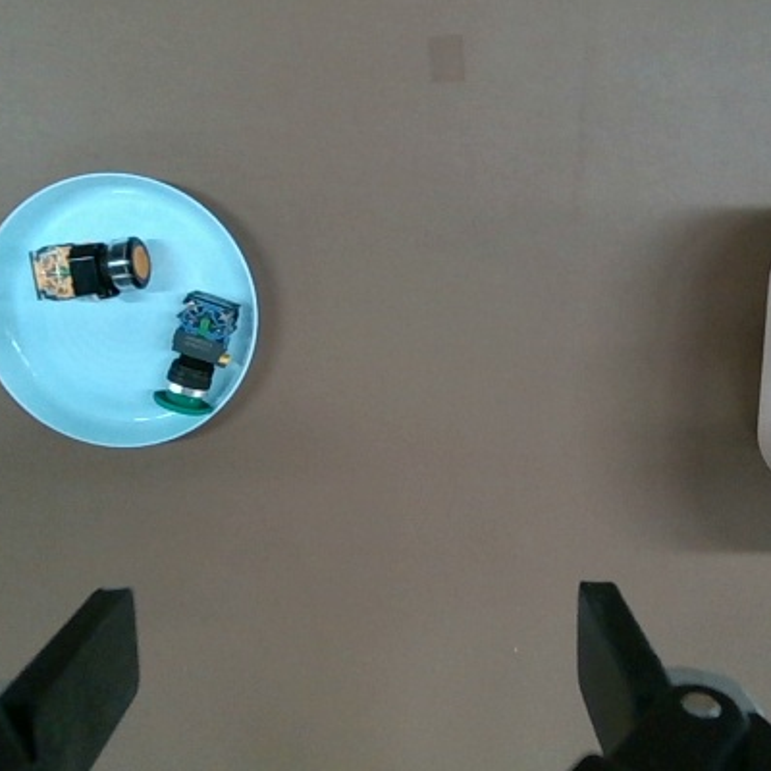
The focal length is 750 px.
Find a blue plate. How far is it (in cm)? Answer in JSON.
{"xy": [83, 365], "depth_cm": 51.6}
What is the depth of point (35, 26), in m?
0.48
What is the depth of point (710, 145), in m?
0.51
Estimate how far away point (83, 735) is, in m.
0.12
